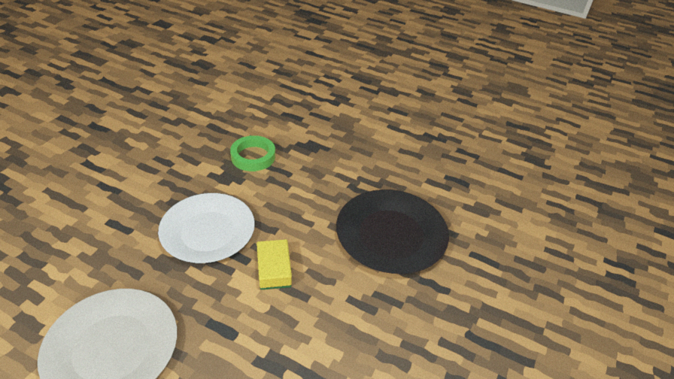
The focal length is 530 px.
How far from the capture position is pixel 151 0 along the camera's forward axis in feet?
6.108

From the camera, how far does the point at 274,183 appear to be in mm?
1221

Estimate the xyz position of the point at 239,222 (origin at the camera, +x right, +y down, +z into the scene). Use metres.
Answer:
(-0.205, 0.071, 1.114)

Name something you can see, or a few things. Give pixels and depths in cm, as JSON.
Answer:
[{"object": "sponge", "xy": [274, 265], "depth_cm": 100.6}, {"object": "plate", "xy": [110, 338], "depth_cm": 91.1}]

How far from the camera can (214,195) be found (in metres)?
1.156

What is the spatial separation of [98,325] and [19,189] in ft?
1.425

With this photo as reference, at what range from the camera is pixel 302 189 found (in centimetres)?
121.0

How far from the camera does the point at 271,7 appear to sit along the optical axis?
1.872 m

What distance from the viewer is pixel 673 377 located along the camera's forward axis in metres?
0.922

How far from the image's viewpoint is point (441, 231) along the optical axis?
3.669ft

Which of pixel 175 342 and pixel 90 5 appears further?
pixel 90 5

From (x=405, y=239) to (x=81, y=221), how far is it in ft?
2.228

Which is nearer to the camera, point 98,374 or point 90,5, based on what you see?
point 98,374

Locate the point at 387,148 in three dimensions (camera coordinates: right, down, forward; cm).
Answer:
(12.6, -10.4, 133.6)

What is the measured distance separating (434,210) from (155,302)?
1.966 feet

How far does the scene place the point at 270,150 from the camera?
1269 millimetres

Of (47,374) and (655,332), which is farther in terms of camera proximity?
(655,332)

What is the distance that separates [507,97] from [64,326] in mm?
1257
